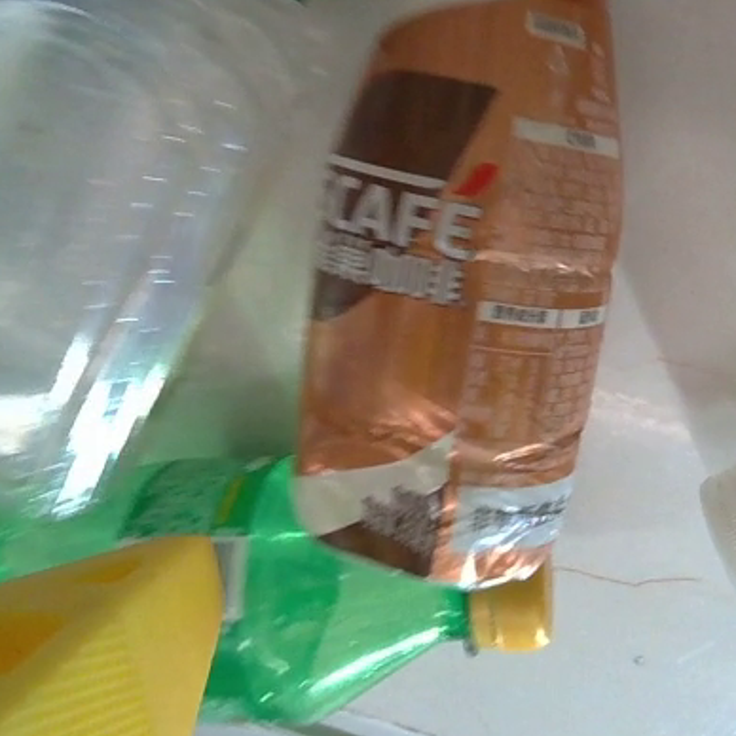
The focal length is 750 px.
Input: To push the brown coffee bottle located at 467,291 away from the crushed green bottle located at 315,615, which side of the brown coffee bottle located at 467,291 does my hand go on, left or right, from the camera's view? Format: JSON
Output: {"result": "left"}
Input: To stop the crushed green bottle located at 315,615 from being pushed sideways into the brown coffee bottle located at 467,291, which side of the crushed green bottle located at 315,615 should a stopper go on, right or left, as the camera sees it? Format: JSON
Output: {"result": "right"}
